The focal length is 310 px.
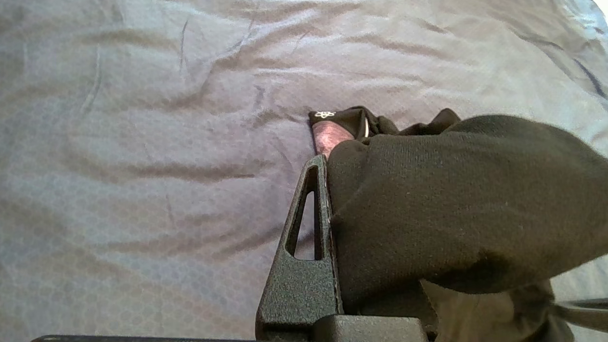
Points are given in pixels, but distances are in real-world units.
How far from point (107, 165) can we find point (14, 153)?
59 mm

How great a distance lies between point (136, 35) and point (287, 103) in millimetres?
159

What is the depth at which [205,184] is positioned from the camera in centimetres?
26.7

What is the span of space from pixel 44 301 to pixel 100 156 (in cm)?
10.5

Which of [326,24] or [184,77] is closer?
[184,77]

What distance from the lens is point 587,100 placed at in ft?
2.054

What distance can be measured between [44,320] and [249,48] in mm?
298

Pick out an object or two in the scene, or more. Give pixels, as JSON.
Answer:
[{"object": "garment", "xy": [451, 200]}]

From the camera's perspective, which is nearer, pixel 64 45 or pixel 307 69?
pixel 64 45

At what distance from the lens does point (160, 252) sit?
0.230 meters

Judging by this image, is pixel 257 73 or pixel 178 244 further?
pixel 257 73

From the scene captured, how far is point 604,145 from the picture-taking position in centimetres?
56.5

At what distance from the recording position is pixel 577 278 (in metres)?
0.378

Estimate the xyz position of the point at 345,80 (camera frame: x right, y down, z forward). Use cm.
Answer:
(5.2, -11.4, 39.7)

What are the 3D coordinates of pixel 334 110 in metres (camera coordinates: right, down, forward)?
(0.035, -0.072, 0.372)

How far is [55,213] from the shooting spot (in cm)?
21.4

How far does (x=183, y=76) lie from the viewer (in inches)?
11.86

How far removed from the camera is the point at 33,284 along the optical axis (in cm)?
19.4
